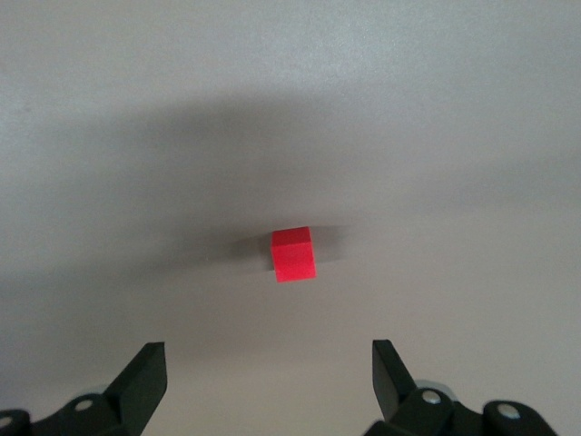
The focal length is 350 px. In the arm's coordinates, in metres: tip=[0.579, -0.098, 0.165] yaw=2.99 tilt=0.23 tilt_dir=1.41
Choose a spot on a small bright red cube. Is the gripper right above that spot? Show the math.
Small bright red cube: at (291, 245)
Where the gripper would land: (279, 220)
Gap right in the image ≈ 0.011 m
Gap up in the image ≈ -0.011 m
Image right, in the arm's axes = (cos(yaw), sin(yaw)) = (cos(2.99), sin(2.99)) = (-0.989, 0.151)
Image up, in the arm's axes = (-sin(yaw), cos(yaw)) = (-0.151, -0.989)
Move = gap right × image right + gap up × image up = 0.011 × (-0.989, 0.151) + (-0.011) × (-0.151, -0.989) = (-0.009, 0.013) m
Goal = tip + move = (0.579, -0.098) + (-0.009, 0.013) = (0.570, -0.085) m
Length of the move = √((-0.009)² + 0.013²) = 0.016 m
Lined up (within 0.02 m)? 0.016 < 0.02, so yes
